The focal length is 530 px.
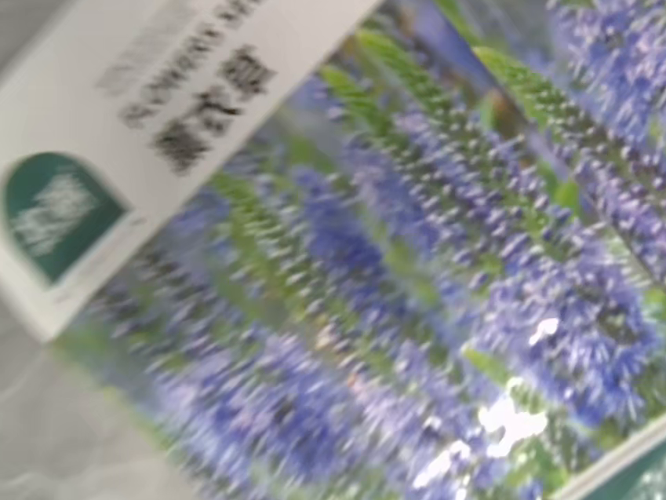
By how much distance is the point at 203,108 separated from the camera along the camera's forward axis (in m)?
0.113

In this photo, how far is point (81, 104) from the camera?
115mm

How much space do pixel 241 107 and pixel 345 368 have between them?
2.34 inches

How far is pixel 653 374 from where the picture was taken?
0.385 ft

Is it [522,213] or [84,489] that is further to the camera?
[84,489]

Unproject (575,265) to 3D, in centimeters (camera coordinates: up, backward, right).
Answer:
(-0.3, -11.4, 5.2)

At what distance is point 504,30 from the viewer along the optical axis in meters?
0.106

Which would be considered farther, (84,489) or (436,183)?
(84,489)

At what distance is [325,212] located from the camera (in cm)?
11.6

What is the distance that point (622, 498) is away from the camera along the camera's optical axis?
124mm

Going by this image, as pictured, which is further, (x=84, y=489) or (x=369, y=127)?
(x=84, y=489)

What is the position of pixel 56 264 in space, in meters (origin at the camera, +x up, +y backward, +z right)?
(-0.003, -0.122, -0.065)

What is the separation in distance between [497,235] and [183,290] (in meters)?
0.071

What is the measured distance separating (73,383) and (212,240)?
50 mm

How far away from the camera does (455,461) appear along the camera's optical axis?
12.6cm

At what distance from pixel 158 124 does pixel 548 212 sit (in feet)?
0.281

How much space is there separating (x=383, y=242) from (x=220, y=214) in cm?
3.7

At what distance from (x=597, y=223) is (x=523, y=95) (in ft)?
0.096

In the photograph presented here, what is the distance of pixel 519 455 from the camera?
0.409ft

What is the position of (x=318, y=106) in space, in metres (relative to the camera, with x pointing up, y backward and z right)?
(0.029, -0.112, -0.003)

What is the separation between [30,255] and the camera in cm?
12.2
